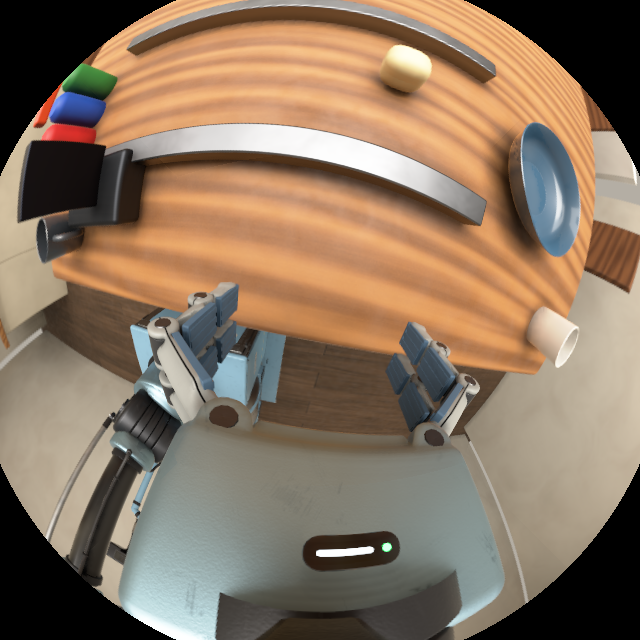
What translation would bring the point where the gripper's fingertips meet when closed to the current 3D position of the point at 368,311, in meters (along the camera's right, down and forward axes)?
(0.060, -0.020, 0.109)

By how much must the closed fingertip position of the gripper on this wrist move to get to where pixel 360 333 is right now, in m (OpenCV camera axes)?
(0.053, 0.009, 0.123)

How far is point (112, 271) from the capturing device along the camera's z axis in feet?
0.721

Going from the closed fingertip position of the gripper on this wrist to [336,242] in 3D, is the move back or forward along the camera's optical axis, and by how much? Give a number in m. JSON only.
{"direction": "forward", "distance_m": 0.072}

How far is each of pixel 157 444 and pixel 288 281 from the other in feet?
1.407

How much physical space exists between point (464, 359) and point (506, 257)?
0.182 m

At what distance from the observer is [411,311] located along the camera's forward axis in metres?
0.258

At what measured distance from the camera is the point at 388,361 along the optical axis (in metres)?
1.255

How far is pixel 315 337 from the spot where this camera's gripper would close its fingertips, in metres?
0.127

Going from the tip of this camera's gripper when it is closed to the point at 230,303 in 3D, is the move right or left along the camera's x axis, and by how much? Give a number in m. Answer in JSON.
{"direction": "left", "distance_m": 0.055}

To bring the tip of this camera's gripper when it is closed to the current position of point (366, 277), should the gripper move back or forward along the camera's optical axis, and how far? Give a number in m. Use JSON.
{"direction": "forward", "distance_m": 0.090}

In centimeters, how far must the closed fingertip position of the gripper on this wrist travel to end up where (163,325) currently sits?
10.2

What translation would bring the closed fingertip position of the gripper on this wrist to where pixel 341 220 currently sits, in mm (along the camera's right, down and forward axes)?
(23, -116, 61)

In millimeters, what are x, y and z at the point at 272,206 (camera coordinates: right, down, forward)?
(-51, -122, 201)

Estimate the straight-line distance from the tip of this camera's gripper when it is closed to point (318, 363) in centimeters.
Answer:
113.2

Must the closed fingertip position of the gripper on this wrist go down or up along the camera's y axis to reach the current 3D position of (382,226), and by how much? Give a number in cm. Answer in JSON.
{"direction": "up", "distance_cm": 11.3}

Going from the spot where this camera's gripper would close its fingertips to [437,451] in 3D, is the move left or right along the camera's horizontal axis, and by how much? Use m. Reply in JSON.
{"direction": "right", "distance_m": 0.034}

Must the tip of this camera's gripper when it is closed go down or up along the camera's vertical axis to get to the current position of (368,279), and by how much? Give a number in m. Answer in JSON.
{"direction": "up", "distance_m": 0.056}

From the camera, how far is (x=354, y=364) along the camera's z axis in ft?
4.132

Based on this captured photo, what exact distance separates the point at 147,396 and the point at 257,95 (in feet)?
1.850
